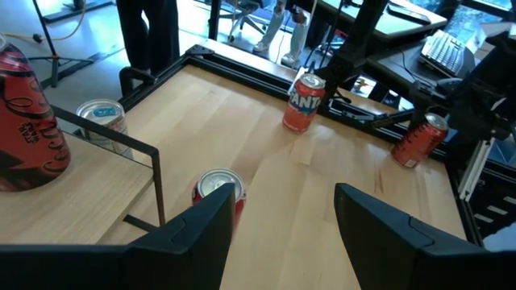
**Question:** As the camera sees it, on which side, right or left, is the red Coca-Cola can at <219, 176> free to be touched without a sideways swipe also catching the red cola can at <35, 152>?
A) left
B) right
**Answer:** B

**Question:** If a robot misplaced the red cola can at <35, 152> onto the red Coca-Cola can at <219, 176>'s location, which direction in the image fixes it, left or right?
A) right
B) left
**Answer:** B

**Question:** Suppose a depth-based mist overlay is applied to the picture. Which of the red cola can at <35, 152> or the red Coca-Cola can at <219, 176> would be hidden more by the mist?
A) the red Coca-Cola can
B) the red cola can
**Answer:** A

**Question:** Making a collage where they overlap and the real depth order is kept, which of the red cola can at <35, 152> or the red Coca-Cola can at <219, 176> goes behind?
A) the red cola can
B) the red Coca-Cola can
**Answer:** B

